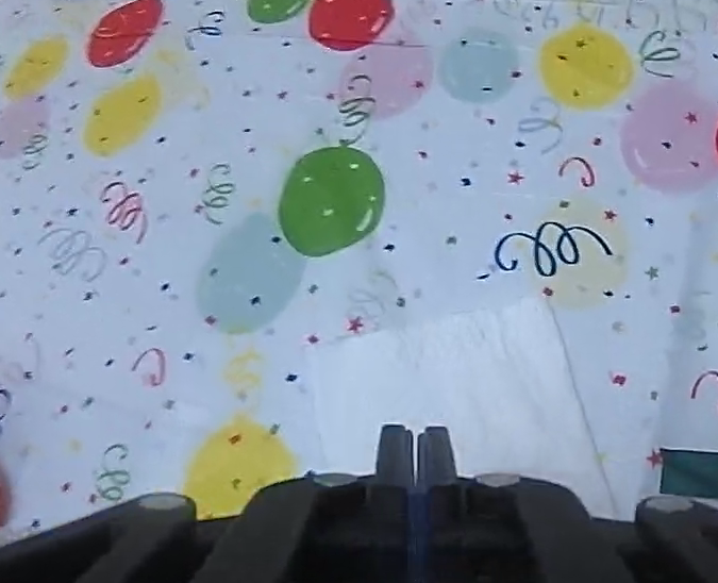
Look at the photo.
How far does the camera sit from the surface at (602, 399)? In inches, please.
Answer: approx. 9.4 inches
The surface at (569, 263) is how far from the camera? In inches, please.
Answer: approx. 10.4 inches
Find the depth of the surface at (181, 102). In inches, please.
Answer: approx. 13.5 inches
